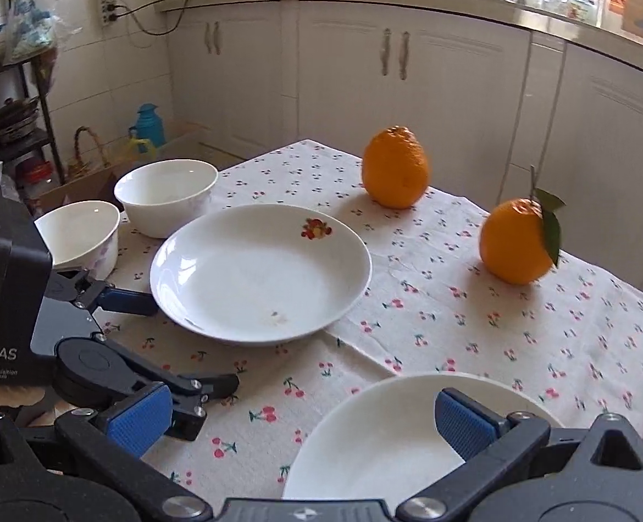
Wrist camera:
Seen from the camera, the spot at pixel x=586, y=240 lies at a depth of 0.905 m.
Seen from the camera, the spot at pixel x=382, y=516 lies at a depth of 0.052 m.
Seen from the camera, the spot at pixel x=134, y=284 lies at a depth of 0.355 m.
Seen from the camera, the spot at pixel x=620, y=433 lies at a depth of 0.070 m.
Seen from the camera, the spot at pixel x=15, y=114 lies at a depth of 1.130 m.
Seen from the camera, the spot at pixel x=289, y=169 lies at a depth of 0.549 m.
